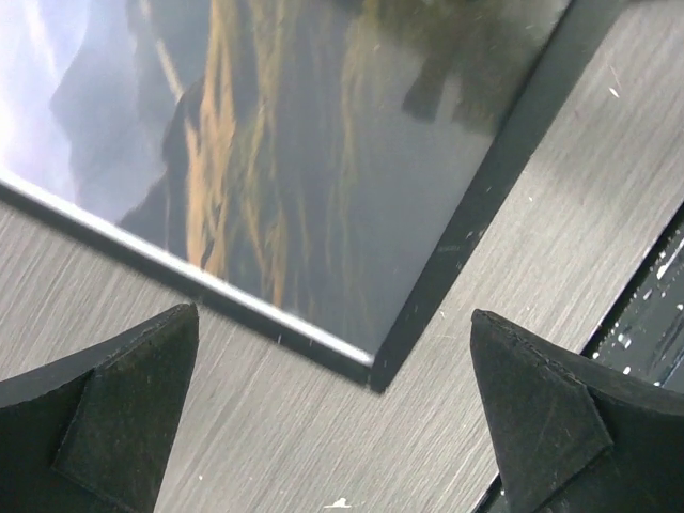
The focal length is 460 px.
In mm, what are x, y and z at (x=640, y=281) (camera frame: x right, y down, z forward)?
(252, 21, 388)

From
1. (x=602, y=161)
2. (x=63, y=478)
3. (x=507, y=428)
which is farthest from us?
(x=602, y=161)

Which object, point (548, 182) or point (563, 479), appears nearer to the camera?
point (563, 479)

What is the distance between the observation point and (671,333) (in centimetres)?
38.7

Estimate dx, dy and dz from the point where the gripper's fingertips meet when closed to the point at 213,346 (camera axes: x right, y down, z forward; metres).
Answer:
(-0.111, 0.061, 0.259)

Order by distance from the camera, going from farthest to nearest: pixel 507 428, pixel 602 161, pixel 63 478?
pixel 602 161 → pixel 507 428 → pixel 63 478

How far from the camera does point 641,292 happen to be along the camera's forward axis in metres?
0.387

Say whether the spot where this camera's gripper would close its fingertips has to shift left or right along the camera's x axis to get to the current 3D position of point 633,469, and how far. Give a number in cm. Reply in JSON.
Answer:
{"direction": "right", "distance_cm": 4.5}

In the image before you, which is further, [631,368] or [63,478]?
[631,368]

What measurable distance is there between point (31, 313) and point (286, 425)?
0.833 ft

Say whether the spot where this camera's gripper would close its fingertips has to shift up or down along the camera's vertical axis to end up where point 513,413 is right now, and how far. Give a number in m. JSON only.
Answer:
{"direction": "down", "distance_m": 0.019}

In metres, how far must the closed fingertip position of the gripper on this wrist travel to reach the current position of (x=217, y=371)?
0.293

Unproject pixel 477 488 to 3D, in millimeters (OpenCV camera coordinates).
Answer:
(118, 203, 401)

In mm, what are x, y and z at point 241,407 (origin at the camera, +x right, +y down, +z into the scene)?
(-90, 134, 408)

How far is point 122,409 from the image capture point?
0.096m

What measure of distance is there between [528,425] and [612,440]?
33 mm

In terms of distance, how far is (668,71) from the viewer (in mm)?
381

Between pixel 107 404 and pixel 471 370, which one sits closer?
pixel 107 404

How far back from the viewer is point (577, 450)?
81mm

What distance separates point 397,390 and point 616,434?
1.127 ft

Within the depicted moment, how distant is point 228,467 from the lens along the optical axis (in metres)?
0.411

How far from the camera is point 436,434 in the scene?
1.315 feet

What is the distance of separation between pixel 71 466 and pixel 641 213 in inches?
17.11

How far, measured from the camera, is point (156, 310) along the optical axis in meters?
0.410

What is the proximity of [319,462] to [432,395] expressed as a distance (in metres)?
0.116

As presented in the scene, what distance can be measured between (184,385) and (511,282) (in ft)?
1.054

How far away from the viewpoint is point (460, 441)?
0.400m
